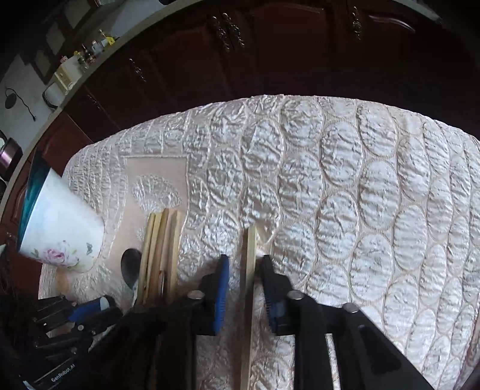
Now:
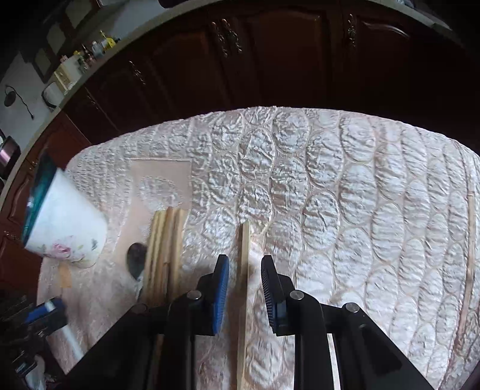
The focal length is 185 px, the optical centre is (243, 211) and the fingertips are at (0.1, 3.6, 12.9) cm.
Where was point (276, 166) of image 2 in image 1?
[286, 162]
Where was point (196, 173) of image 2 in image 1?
[194, 171]
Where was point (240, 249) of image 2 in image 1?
[245, 259]
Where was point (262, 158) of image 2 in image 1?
[269, 153]
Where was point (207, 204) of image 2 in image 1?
[206, 205]
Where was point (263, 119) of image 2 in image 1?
[269, 108]
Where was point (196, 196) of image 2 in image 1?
[194, 197]
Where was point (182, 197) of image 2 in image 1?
[179, 198]
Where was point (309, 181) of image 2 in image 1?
[324, 179]
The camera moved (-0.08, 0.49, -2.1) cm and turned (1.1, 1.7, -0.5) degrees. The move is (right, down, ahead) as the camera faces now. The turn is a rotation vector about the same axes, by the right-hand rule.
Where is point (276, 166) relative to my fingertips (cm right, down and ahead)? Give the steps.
Match in image 1: (286, 162)
Lens distortion: small
Without the rotation = (286, 162) rotated by (-1.1, -1.7, 0.5) degrees = (280, 166)
Shift in x = 280 - 276 = 4 px, too small to triangulate
Depth by eye ≈ 14.3 cm
Right of the camera ≈ 2.7 cm
Down from the camera ≈ -3.6 cm
Offset = (right, down, depth) - fingertips = (2.7, -3.6, 14.3) - (0.1, 3.6, 12.9) = (2.6, -7.2, 1.4) cm
Between the fingers? no
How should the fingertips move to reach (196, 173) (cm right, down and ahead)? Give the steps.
Match in image 1: (194, 171)
Lens distortion: small
Without the rotation = (194, 171) rotated by (-1.1, -1.7, 0.5) degrees = (189, 174)
Shift in x = 189 - 196 = -7 px, too small to triangulate
Depth by eye ≈ 16.8 cm
Right of the camera ≈ -4.4 cm
Down from the camera ≈ -3.6 cm
Offset = (right, down, depth) - fingertips = (-4.4, -3.6, 16.8) - (0.1, 3.6, 12.9) = (-4.5, -7.2, 3.9) cm
Between the fingers? no
